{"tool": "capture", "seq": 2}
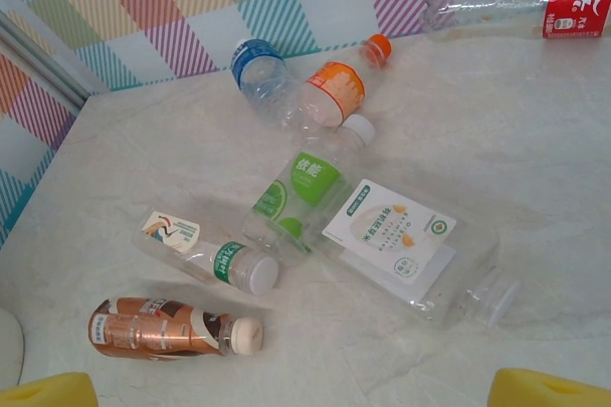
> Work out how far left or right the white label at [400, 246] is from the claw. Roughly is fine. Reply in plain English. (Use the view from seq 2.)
3 inches right to line up with the white label at [400, 246].
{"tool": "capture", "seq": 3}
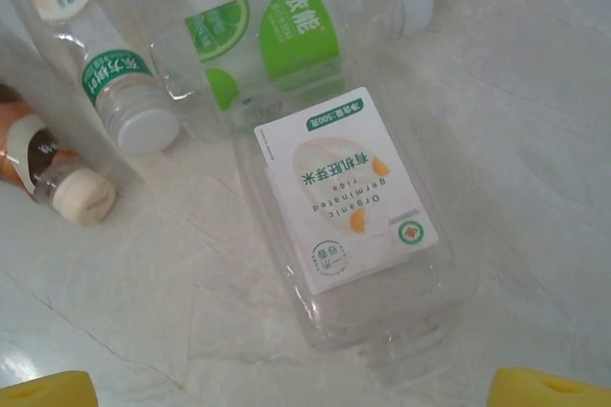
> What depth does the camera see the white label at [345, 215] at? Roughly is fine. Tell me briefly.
Somewhere near 7 inches.
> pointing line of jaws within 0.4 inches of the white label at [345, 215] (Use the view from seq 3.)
No.
